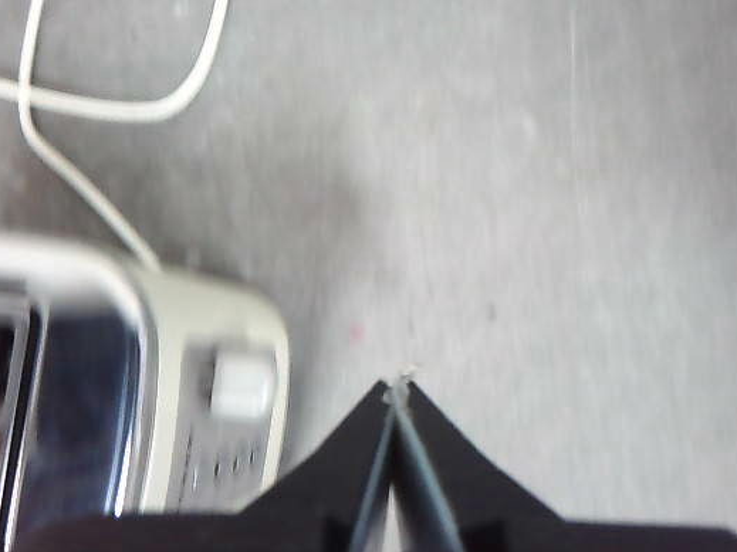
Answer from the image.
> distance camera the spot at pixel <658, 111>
39.4 cm
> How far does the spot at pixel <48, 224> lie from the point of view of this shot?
48.0 cm
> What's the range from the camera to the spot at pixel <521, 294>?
40.1 cm
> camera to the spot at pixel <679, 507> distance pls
36.7 cm
